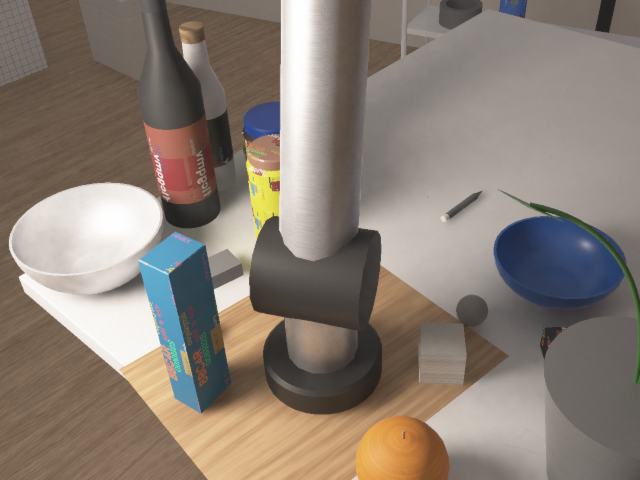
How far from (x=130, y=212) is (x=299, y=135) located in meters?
0.42

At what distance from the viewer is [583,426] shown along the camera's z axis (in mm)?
531

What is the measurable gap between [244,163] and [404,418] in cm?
55.5

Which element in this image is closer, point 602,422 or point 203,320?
point 602,422

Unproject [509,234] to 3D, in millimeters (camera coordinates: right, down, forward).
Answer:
(226, -7, 858)

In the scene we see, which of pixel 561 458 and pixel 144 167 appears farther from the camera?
pixel 144 167

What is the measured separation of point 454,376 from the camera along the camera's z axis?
722mm

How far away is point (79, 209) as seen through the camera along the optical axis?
36.46 inches

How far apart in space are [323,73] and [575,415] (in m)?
0.32

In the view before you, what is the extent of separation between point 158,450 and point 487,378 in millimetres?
1265

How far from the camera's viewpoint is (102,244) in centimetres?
92.4

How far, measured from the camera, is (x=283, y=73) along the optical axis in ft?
1.90

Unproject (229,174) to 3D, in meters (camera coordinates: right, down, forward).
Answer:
(-0.127, -0.092, 1.010)

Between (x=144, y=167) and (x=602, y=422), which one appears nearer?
(x=602, y=422)

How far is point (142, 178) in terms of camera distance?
274.8 cm

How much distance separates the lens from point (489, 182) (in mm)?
1004

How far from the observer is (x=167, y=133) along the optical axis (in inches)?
33.87
